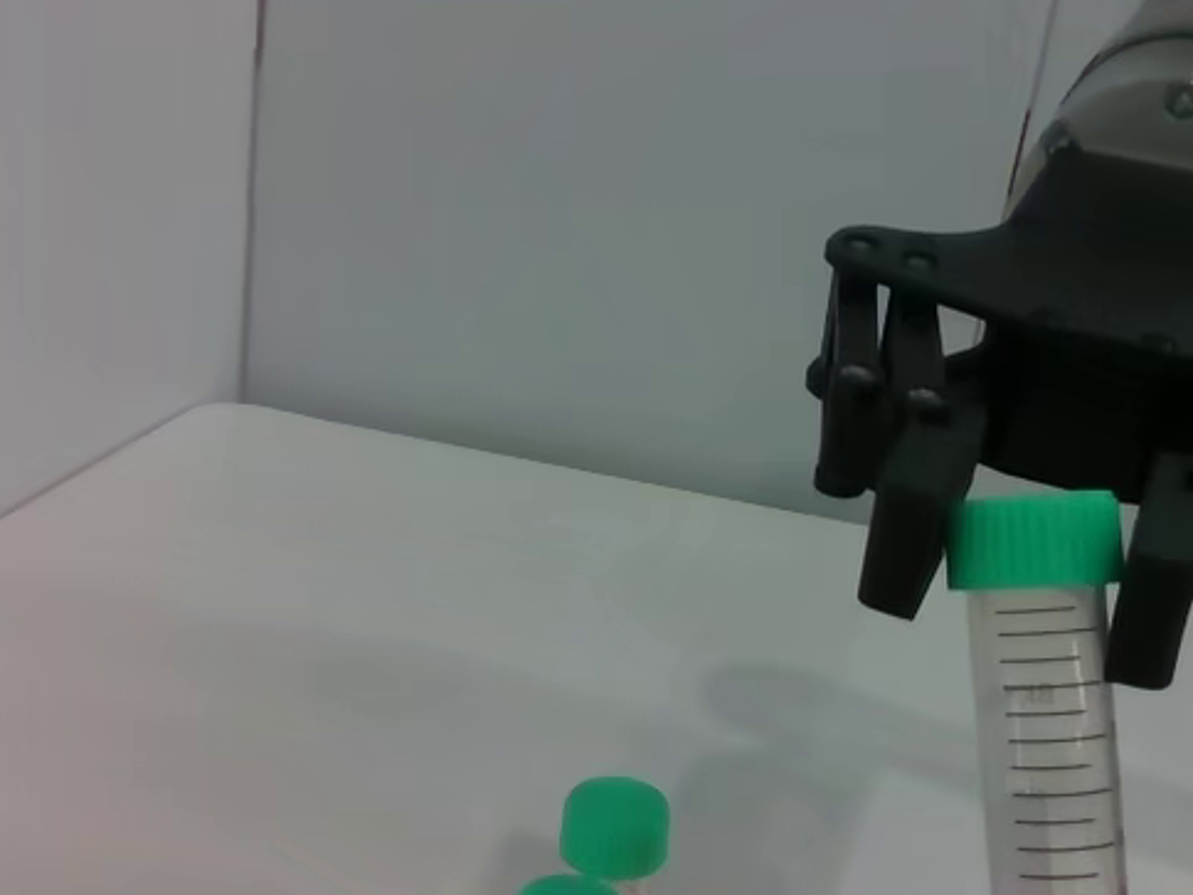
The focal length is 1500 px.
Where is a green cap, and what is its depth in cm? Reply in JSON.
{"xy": [1031, 538], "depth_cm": 23.7}
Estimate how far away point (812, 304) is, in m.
0.79
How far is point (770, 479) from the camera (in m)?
0.82
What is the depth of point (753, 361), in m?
0.80
